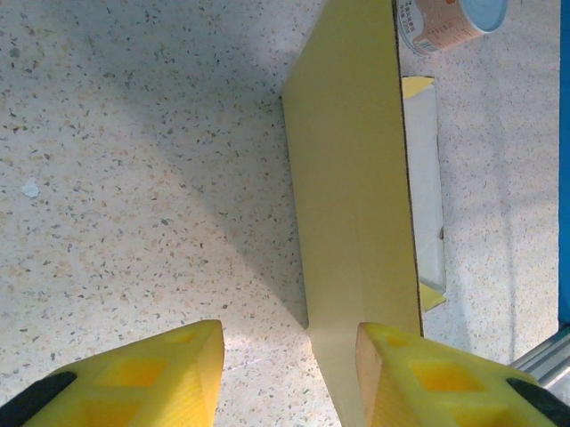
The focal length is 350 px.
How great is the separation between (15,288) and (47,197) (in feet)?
0.168

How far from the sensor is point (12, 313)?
7.24 inches

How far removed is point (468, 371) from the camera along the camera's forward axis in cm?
6.5

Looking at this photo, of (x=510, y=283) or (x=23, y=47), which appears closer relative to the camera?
(x=23, y=47)

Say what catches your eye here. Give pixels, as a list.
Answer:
- upright panel (356, 205)

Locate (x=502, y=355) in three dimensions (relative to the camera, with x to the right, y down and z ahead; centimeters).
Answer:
(29.0, 19.0, 45.7)

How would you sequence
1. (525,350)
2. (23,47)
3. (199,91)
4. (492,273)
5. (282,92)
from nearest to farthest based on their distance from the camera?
(23,47) → (199,91) → (282,92) → (492,273) → (525,350)

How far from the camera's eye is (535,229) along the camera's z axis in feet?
1.599

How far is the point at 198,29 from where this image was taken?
0.227 m

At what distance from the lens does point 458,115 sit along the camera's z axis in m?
0.379

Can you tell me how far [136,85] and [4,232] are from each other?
10.9 centimetres

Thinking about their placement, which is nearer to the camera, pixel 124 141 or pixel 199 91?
pixel 124 141

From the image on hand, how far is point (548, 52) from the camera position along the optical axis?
0.481 metres

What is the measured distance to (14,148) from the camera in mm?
181

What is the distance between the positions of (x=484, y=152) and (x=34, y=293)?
0.453m

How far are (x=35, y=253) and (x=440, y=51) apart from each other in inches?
14.48

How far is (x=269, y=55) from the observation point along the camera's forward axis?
0.838ft

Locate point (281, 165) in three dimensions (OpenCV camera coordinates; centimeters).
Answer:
(-0.2, -3.6, 26.6)
